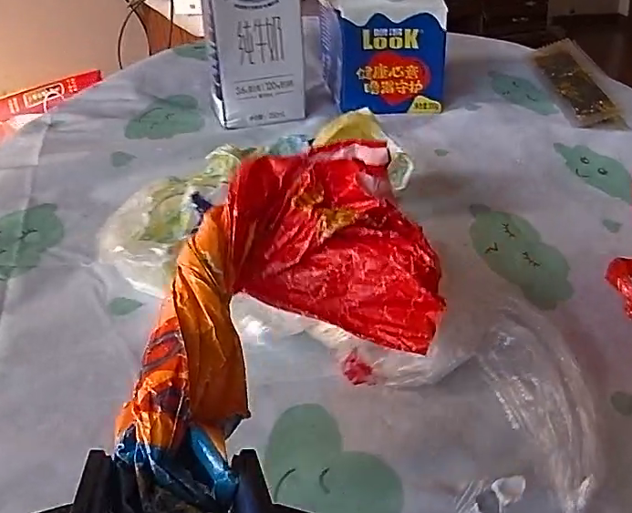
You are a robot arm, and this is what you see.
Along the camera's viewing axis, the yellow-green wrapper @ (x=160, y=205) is 23 cm out.
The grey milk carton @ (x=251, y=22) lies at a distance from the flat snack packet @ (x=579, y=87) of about 25 cm.
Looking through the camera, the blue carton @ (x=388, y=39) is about 34 cm away.
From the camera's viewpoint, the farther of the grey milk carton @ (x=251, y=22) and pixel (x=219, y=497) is the grey milk carton @ (x=251, y=22).
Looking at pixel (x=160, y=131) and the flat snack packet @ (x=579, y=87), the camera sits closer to pixel (x=160, y=131).
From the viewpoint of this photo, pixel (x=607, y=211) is 29 cm away.
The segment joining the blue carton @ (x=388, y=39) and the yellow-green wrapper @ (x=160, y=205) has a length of 20 cm.
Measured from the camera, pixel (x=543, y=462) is 17 cm away.
